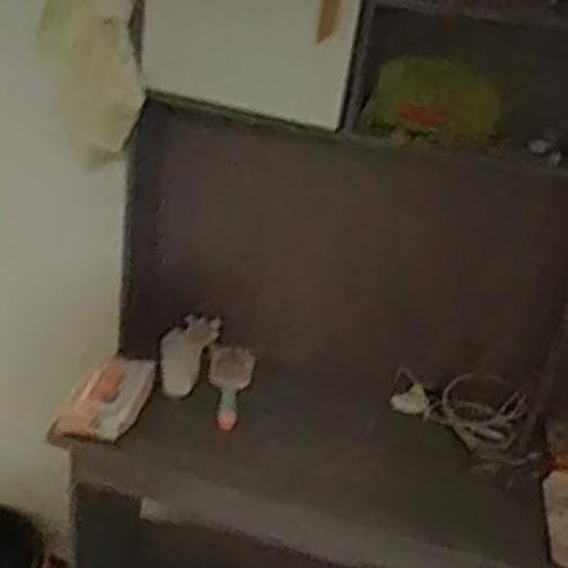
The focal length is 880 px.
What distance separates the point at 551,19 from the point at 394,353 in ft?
1.866

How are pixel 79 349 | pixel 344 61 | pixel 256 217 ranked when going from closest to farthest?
pixel 344 61
pixel 256 217
pixel 79 349

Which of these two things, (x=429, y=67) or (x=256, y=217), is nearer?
(x=429, y=67)

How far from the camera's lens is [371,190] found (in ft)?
4.852

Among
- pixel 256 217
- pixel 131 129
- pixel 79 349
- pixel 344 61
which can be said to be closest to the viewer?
pixel 344 61

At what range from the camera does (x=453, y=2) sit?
4.079 ft

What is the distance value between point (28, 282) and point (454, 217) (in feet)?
2.923

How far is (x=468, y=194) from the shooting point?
1.478m

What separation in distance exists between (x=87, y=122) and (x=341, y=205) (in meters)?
0.431

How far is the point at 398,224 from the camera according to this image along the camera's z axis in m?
1.492

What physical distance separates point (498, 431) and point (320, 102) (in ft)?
1.881

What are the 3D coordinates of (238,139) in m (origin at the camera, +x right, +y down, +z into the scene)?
(-0.074, -0.224, 1.413)

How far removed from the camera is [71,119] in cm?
136.5

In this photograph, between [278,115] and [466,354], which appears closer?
[278,115]

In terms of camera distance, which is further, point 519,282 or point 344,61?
point 519,282

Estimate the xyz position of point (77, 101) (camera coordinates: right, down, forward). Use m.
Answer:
(-0.315, -0.275, 1.355)

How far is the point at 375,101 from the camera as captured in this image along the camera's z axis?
130.7 centimetres

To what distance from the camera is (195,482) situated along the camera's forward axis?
59.83 inches

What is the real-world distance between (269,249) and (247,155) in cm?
15.8

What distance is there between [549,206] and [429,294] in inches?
9.20

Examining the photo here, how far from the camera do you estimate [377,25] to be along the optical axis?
1.240m

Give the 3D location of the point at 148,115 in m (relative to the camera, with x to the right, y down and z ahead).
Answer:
(-0.203, -0.248, 1.331)

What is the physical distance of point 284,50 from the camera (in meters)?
1.214
